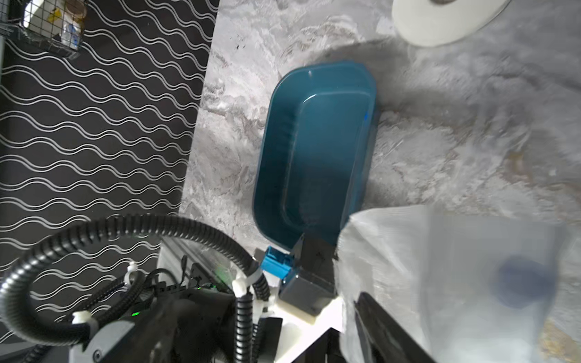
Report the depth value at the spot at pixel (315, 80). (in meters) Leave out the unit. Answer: 0.356
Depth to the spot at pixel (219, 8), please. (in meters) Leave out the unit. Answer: 0.601
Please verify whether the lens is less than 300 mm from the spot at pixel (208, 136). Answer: Nope
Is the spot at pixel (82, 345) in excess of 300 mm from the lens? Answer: Nope
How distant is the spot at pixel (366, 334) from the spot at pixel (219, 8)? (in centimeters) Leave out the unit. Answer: 74.2
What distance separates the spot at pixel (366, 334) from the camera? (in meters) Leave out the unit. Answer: 0.090
